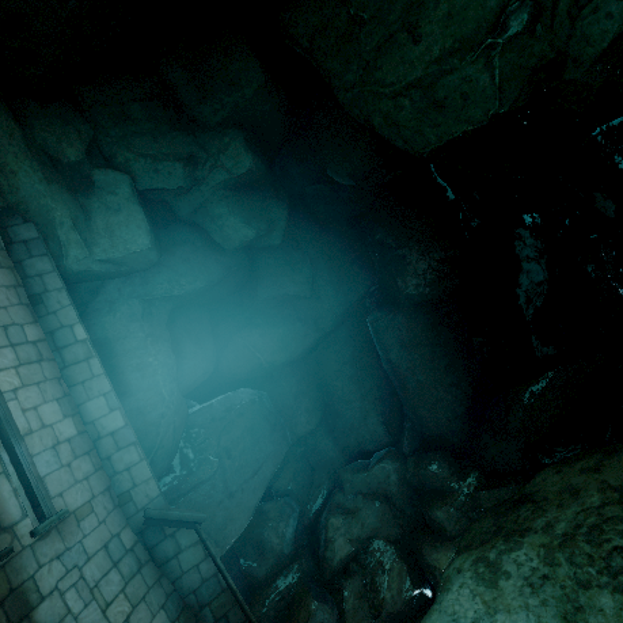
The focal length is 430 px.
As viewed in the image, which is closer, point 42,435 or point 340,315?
point 42,435

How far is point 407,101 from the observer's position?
24.2ft

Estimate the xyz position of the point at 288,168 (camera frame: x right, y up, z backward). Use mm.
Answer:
(-626, 4110, -12321)

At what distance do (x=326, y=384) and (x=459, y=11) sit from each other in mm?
12018

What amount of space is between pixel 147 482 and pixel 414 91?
807 centimetres

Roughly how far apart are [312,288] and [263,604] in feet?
31.8

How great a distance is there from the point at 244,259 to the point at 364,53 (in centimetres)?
655

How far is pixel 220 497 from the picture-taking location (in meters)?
11.6

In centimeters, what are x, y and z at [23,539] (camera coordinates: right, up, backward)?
(-360, -285, -585)

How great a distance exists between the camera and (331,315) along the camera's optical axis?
1450 centimetres

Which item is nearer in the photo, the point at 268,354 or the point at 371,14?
the point at 371,14

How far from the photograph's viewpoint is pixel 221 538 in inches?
446

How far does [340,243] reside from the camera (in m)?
14.8

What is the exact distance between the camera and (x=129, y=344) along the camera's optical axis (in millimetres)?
9193

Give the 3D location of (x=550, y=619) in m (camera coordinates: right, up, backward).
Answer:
(2.85, -3.64, -5.13)

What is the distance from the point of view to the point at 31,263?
25.6 feet

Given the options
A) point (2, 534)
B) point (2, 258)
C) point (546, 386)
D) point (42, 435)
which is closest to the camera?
point (2, 534)

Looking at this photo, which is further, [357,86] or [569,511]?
[357,86]

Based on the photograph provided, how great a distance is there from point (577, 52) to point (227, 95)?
6.34m

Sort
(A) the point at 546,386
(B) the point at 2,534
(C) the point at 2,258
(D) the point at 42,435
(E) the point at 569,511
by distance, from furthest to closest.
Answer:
(A) the point at 546,386
(C) the point at 2,258
(D) the point at 42,435
(E) the point at 569,511
(B) the point at 2,534

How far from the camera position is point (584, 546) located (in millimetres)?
5582

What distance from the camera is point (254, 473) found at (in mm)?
13130

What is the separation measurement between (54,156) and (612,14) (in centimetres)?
875
